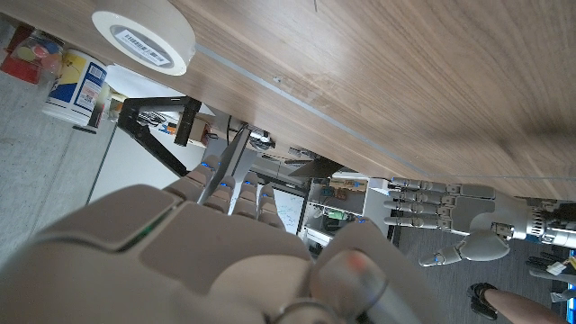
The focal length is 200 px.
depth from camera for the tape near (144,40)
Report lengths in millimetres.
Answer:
Maybe 268 millimetres.
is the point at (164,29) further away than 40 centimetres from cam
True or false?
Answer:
False
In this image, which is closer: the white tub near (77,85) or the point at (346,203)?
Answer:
The white tub near (77,85), by the look of it.
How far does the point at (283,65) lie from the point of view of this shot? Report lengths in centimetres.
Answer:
32.1 centimetres from the camera.
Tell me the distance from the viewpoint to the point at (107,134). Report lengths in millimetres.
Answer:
Its depth is about 1696 millimetres.
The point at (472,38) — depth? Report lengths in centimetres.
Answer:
Maybe 20.2 centimetres.
